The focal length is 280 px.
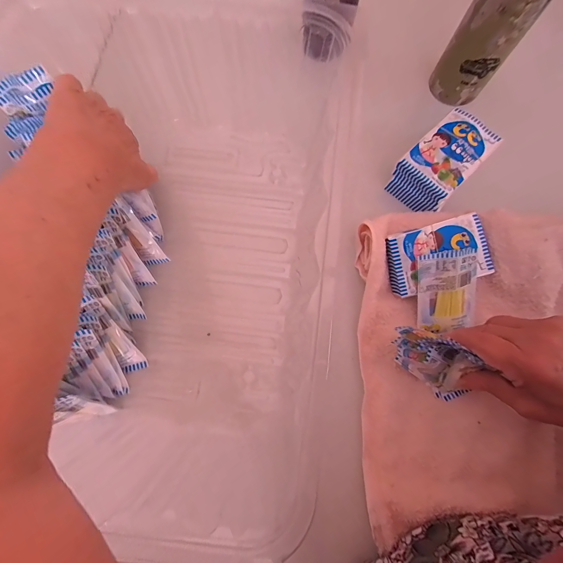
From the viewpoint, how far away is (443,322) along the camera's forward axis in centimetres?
31.1

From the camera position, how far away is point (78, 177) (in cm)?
18.5

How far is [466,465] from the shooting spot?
11.44 inches

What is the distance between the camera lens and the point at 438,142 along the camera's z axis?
1.045ft

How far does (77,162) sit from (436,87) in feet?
1.44

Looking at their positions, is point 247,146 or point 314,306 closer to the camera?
point 314,306

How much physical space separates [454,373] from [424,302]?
77 millimetres

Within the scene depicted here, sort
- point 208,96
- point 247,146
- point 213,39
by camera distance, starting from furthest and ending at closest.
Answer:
point 247,146 > point 208,96 > point 213,39

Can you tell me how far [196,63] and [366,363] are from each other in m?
0.38

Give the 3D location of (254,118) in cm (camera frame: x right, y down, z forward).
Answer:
(-3.6, -21.3, 36.5)

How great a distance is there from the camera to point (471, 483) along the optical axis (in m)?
0.28

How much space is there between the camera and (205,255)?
1.117 feet

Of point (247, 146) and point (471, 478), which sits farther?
point (247, 146)

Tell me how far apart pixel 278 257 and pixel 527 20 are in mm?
353

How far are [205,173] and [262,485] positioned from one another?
1.131 feet

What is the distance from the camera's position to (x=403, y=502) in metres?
0.28

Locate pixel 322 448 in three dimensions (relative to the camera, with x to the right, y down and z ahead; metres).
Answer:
(0.046, 0.187, 0.311)

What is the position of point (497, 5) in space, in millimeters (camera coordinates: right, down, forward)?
(217, -276, 278)

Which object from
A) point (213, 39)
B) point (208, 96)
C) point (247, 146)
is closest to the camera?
point (213, 39)

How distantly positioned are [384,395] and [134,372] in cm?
27.9

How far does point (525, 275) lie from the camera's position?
0.996ft

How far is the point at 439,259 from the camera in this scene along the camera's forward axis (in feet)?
0.95

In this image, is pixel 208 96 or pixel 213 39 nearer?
pixel 213 39
